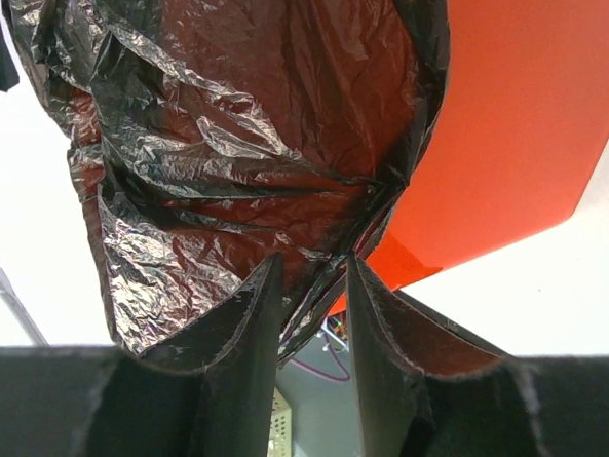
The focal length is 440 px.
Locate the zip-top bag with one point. No zip-top bag visible
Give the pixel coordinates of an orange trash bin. (516, 118)
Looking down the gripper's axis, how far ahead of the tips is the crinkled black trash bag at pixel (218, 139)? 2.3 centimeters
